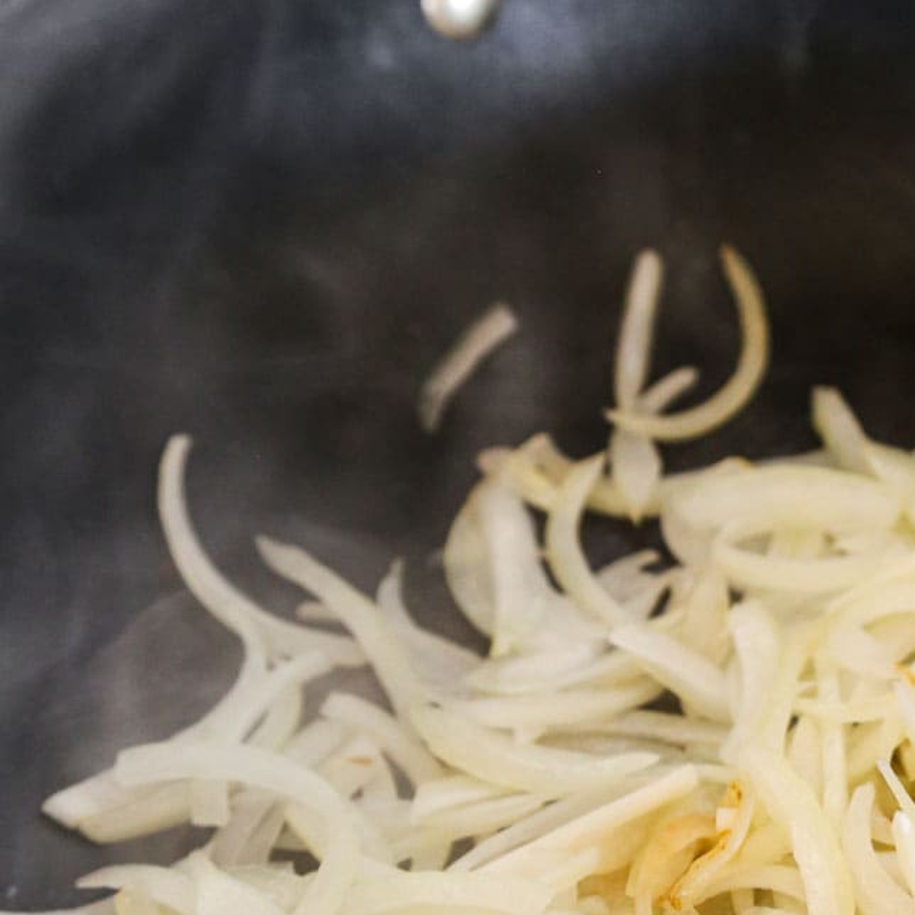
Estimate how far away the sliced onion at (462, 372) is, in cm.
80.2
